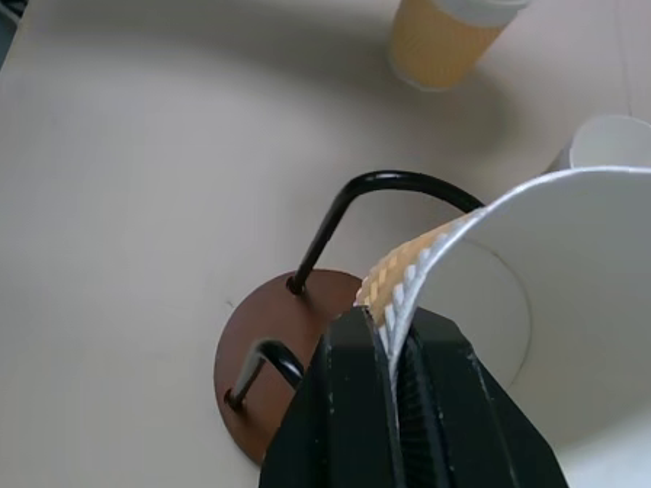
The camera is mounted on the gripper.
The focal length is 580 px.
Looking from the camera, how much further away is the surface at 616,6 than the surface at 173,394 in cm? ~19.9 cm
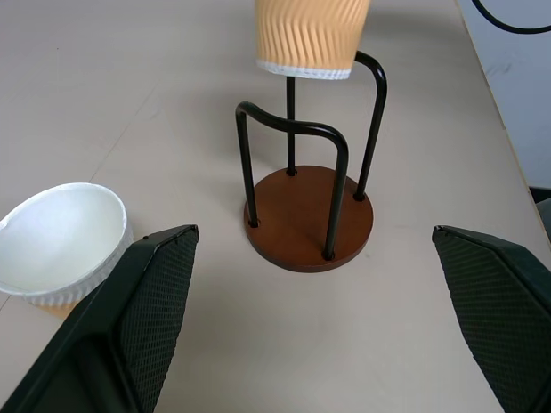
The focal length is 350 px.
Looking from the camera, how much further away is the surface at 231,231 than the surface at 180,233 in cm? ~18.9 cm
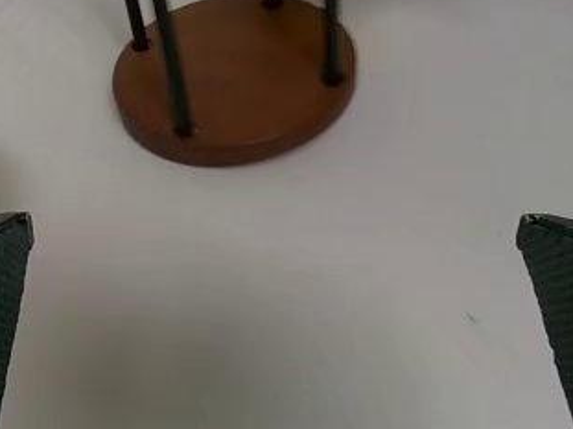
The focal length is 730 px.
Looking from the camera, how much further away is the surface at 67,26 than the surface at 238,220 in cm? ~6.8 cm
